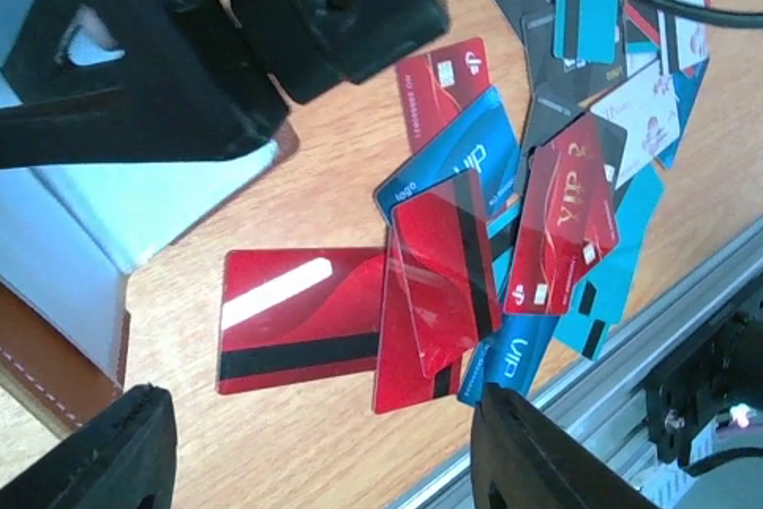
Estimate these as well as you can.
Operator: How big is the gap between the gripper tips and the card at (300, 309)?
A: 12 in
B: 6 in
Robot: B
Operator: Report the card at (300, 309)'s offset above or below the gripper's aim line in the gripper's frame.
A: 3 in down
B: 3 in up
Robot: A
